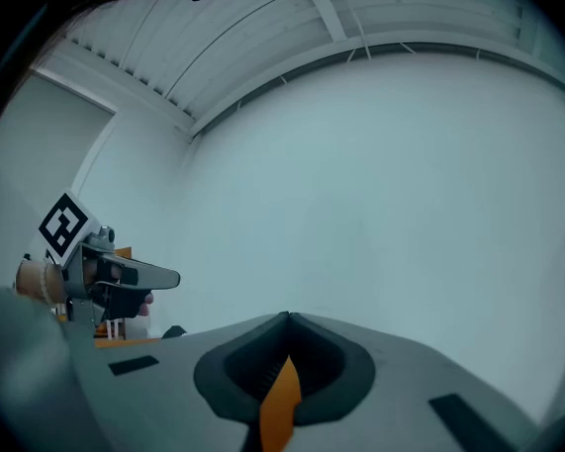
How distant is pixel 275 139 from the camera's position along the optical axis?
2.827ft

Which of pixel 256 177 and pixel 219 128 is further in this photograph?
pixel 219 128

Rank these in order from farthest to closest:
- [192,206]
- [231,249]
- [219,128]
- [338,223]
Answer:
[219,128] > [192,206] > [231,249] > [338,223]

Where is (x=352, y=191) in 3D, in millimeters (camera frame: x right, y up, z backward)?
(256, 130, -515)

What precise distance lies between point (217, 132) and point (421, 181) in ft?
6.177

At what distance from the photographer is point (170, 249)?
3.845ft

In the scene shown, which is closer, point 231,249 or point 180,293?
point 231,249

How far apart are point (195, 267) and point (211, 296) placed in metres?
0.257

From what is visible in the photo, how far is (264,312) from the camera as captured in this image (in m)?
0.535

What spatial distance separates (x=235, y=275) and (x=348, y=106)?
42.06 inches

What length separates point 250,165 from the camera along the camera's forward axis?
893 mm

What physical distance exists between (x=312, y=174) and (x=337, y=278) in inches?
17.26

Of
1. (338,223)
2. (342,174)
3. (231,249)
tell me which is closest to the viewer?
(338,223)

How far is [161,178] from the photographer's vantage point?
142.8cm

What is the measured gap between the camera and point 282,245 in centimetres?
59.2

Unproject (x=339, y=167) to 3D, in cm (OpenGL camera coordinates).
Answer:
(23.3, 24.3, -57.5)

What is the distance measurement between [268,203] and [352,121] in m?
0.585

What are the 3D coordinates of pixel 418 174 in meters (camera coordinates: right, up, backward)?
(0.473, 0.191, -0.405)

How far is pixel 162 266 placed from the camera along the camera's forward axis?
119.6 cm

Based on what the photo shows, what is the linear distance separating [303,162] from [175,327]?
1.307 meters

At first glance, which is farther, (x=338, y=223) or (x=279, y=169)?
(x=279, y=169)

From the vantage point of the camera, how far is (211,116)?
1490mm

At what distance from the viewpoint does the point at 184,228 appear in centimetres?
111.8
